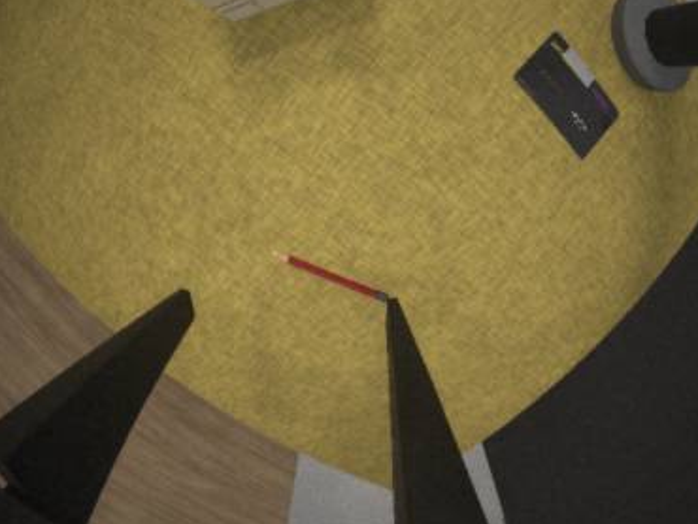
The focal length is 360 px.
Operator: In the approach direction, what's the distance between the fingertips and the card at column 566, row 95?
Robot: 10.4cm
Operator: Along the gripper's pointing direction, would the pencil at column 332, row 278 lie beyond a 7.5cm advance? Answer yes or no.
Robot: yes
Operator: distance gripper fingertips→pixel column 531, row 279?
Robot: 20.5cm
Operator: How far ahead, along the approach direction, is pixel column 595, row 272 from the gripper fingers?
Robot: 10.5cm
Operator: How far up or down in the gripper frame must the TCP shift to be aligned with the card at column 566, row 95?
Robot: 10.8cm up
Operator: how much do we shift the wrist sideways to center the fingers on the card at column 566, row 95
Robot: 18.6cm to the right
Operator: How far must the arm move sideways so the gripper is aligned with the pencil at column 332, row 278?
Robot: 1.3cm to the right
